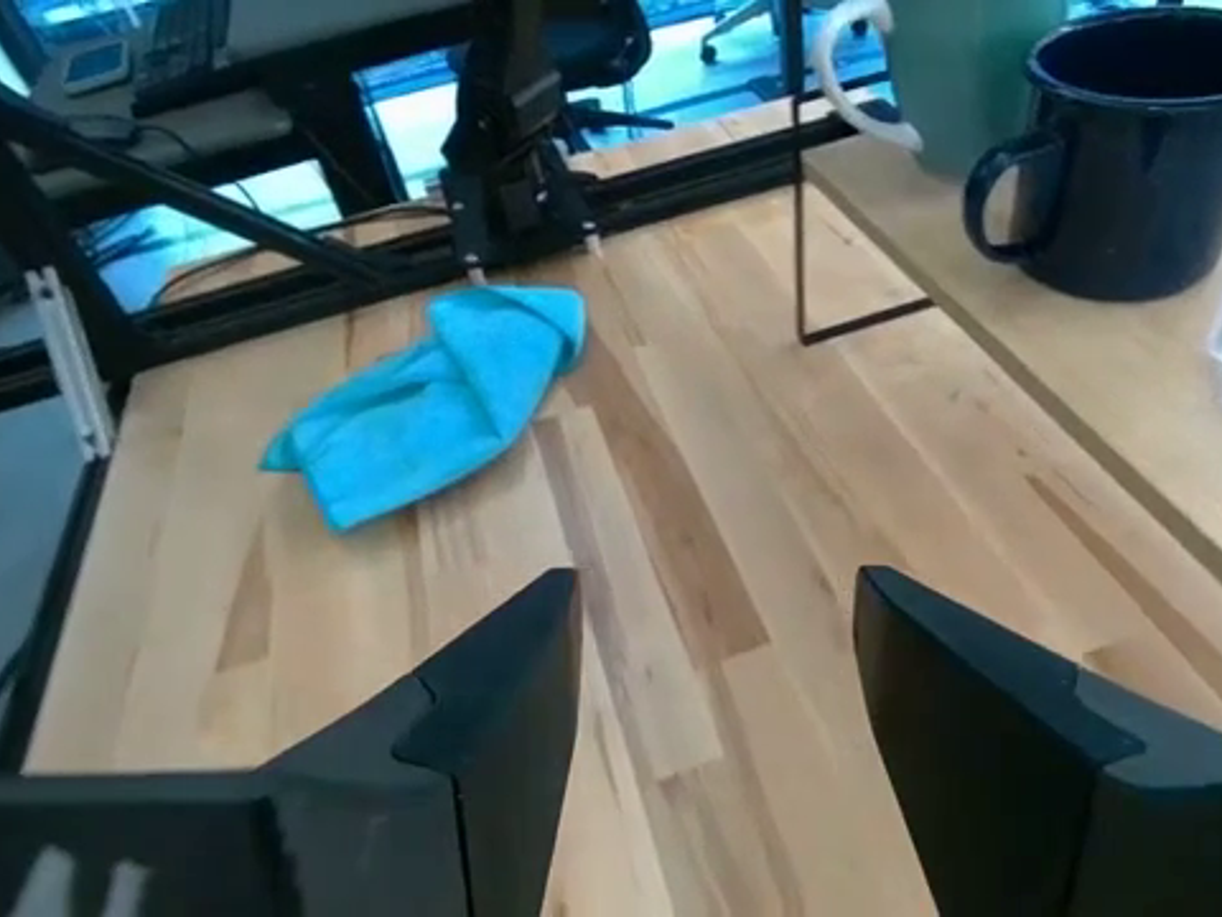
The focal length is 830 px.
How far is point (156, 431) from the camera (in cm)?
65.7
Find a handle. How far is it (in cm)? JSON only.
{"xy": [897, 131], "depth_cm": 44.3}
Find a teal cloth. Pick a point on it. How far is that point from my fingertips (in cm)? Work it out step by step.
Where the fingertips would meet: pixel (730, 599), depth ≈ 10.9 cm
Teal cloth: pixel (426, 416), depth ≈ 58.2 cm
Forward = object depth − fingertip depth = 58.2 − 10.9 = 47.3 cm
Right of the fingertips ≈ -16.9 cm
Down from the fingertips ≈ -4.9 cm
Total distance = √(forward² + right² + down²) = √(47.3² + (-16.9)² + (-4.9)²) = 50.5 cm
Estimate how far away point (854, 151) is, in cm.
50.0
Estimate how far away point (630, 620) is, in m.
0.462
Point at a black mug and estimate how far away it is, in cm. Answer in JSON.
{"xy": [1162, 80], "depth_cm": 36.4}
